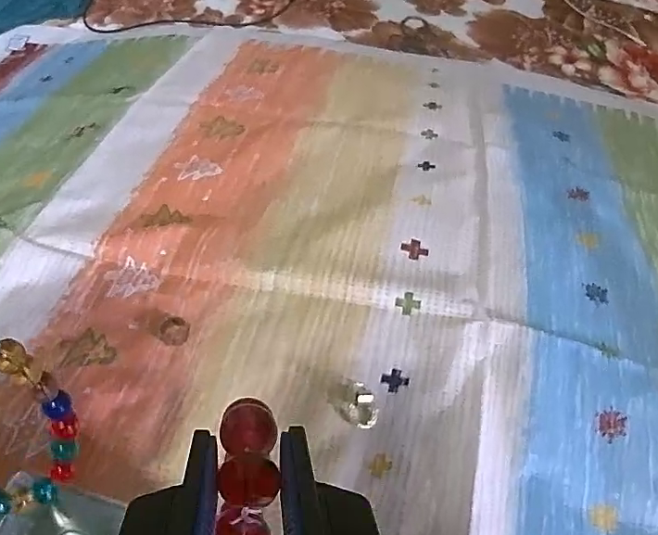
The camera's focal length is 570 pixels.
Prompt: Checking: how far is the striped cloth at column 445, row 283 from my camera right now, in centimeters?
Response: 38.4

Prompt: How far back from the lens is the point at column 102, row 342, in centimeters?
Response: 33.7

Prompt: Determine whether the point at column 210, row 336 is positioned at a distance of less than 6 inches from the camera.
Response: Nope

